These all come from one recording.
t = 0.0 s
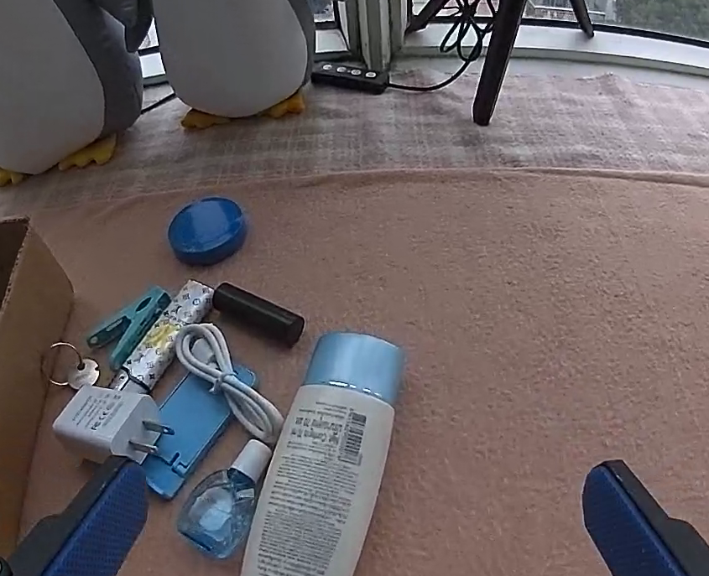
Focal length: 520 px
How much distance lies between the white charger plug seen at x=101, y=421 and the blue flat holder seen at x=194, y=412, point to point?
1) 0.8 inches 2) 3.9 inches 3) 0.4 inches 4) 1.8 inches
4) 1.8 inches
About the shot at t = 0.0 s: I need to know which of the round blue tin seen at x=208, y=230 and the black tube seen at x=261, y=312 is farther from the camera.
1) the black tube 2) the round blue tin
2) the round blue tin
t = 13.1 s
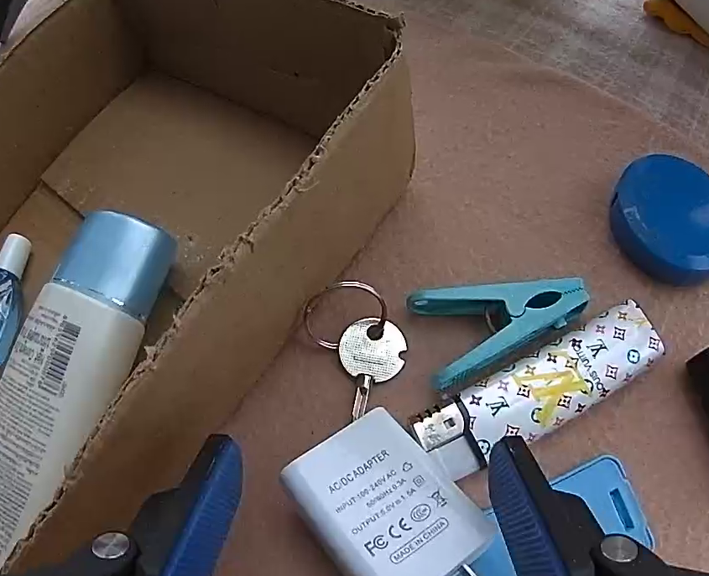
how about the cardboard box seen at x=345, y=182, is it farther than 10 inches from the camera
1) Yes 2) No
2) No
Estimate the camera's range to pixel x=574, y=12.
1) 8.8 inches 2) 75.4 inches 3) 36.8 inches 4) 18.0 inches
1) 8.8 inches
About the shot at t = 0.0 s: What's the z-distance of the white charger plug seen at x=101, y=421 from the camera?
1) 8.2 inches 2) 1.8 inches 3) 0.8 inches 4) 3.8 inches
1) 8.2 inches
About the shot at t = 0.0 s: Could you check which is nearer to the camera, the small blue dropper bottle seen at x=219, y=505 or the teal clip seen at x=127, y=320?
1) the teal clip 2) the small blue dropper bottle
2) the small blue dropper bottle
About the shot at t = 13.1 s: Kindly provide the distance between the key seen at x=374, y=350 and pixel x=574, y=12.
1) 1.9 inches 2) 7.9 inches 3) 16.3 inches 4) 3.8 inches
2) 7.9 inches
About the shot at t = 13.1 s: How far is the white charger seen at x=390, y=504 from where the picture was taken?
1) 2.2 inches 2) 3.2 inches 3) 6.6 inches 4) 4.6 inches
4) 4.6 inches
